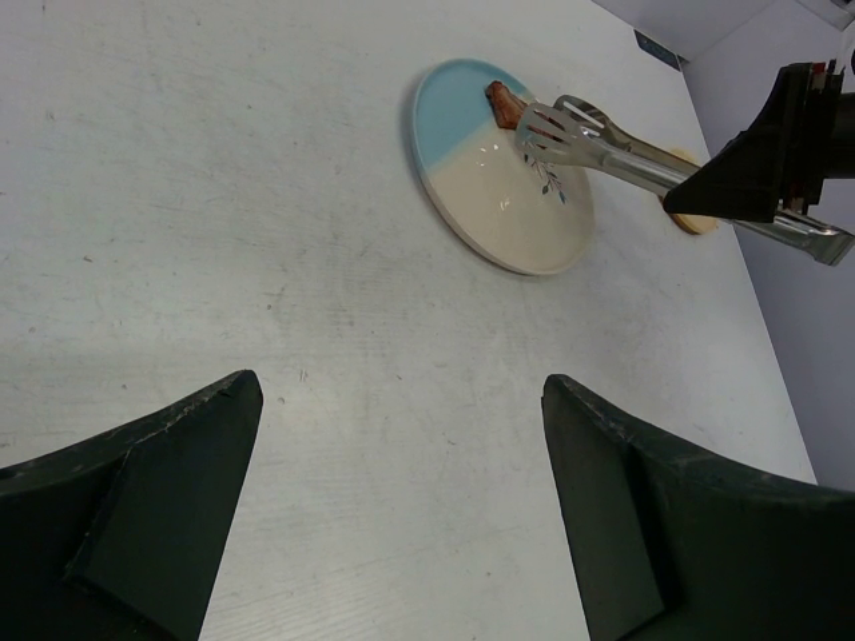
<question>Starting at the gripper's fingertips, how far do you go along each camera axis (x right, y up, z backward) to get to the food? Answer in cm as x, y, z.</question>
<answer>(8.9, 21.4, -32.3)</answer>
